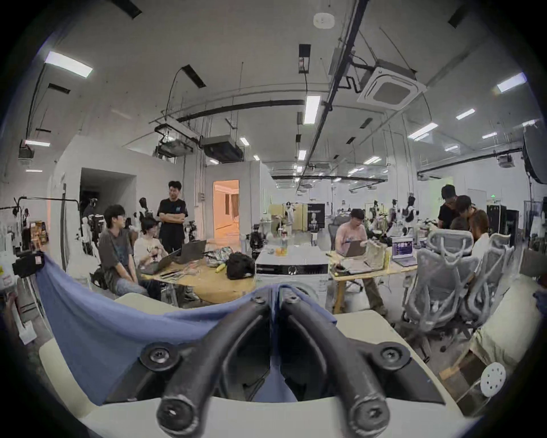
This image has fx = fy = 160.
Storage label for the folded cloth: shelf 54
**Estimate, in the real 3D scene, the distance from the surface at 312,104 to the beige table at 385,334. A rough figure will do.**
12 ft

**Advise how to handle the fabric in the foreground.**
Grip it gently by an edge or corner and lift it slowly so it doesn't snag or bunch up.

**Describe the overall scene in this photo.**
A wide fisheye view shows a large, bright workshop or office with white walls, ceiling lights and exposed pipes. Several people sit or stand around tables with laptops, and there are grey mesh chairs on the right. In the foreground, black robot arms are in front of a blue cloth stretched over a pale surface.

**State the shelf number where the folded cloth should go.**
The folded cloth should go on shelf 54.

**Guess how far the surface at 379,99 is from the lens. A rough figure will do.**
7 ft

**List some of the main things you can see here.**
Blue cloth, black robot arms, laptops, tables, mesh chairs, people, ceiling lights

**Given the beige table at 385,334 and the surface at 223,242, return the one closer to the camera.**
the beige table at 385,334

